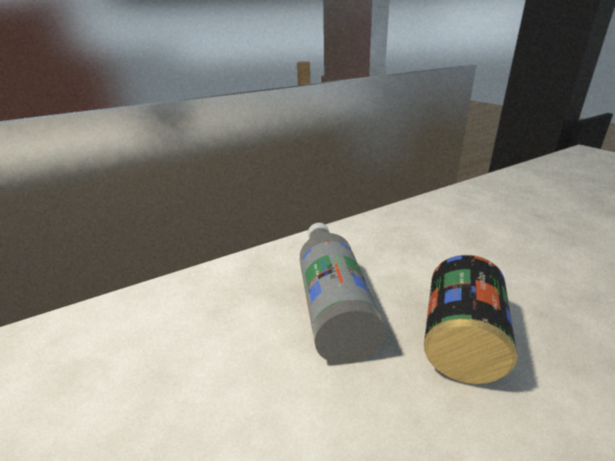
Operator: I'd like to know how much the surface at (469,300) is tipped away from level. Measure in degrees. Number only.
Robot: 8
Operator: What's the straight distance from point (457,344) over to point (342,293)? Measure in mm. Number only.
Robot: 107
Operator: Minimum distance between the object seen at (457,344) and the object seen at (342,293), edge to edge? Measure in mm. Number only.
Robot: 34
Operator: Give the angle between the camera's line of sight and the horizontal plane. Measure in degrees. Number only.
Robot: 29
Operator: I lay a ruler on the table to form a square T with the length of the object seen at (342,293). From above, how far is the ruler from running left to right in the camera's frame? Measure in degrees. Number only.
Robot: 6
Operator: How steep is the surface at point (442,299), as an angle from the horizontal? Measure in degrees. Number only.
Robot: 46
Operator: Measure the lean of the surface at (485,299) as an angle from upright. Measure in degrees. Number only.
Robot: 76
